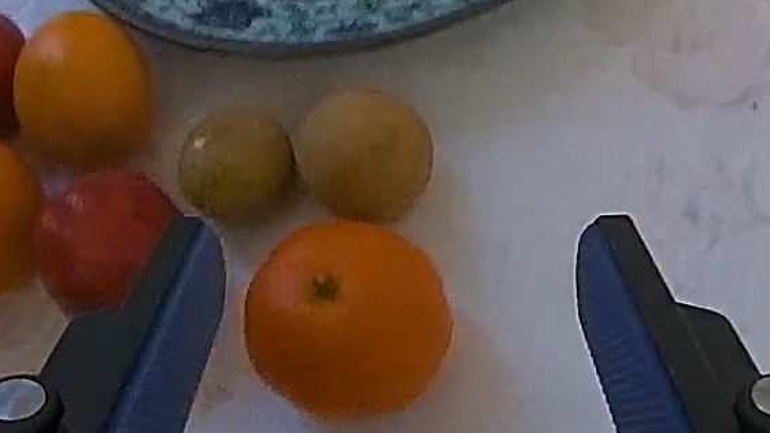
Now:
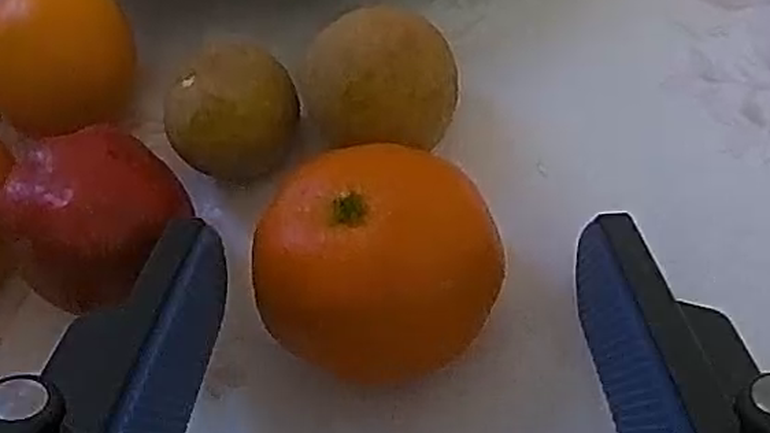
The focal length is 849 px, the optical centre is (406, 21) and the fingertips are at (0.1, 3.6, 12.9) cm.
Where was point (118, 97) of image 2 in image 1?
[135, 135]
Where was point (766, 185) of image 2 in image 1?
[695, 277]
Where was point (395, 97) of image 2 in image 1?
[376, 183]
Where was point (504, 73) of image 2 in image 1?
[480, 149]
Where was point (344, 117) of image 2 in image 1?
[331, 194]
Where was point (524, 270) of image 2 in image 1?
[475, 333]
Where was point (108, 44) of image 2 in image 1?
[128, 87]
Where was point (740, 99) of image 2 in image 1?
[685, 196]
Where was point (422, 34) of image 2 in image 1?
[405, 127]
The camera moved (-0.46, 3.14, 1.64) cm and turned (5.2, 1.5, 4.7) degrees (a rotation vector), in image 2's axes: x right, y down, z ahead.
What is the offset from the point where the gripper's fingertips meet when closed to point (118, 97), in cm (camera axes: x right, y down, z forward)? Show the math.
Same point in image 1: (135, 135)
Lens distortion: small
With the camera's turn undone = (135, 135) rotated by (-5.2, -1.5, -4.7) degrees = (119, 239)
Shift in y = 239 - 97 = 142 px
Pixels from centre = 239 - 21 = 218 px
Depth = (focal length · move down - pixels from centre · move ahead) / shift = (849 · 3.14 - 218 · 1.64) / 142 = (2665.86 - 357.52) / 142 = 2308.34 / 142 = 16.3 cm
Right of the camera ≈ -5.8 cm
Down from the camera ≈ 1.5 cm
Offset = (right, down, depth) - fingertips = (-5.8, 1.5, 16.3) - (0.1, 3.6, 12.9) = (-5.9, -2.1, 3.4) cm
Between the fingers? no
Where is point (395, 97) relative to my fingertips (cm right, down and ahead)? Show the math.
Same point in image 1: (376, 183)
Lens distortion: small
With the camera's turn undone = (376, 183) rotated by (-5.2, -1.5, -4.7) degrees = (370, 268)
Shift in y = 268 - 97 = 171 px
Pixels from centre = 268 - 21 = 247 px
Depth = (focal length · move down - pixels from centre · move ahead) / shift = (849 · 3.14 - 247 · 1.64) / 171 = (2665.86 - 405.08) / 171 = 2260.78 / 171 = 13.2 cm
Right of the camera = (x - centre x) · depth / focal length = (395 - 406) · 13.2 / 849 = -0.2 cm
Down from the camera = (y - centre y) · depth / focal length = (97 - 21) · 13.2 / 849 = 1.2 cm
Offset = (right, down, depth) - fingertips = (-0.2, 1.2, 13.2) - (0.1, 3.6, 12.9) = (-0.3, -2.4, 0.3) cm
Between the fingers? no
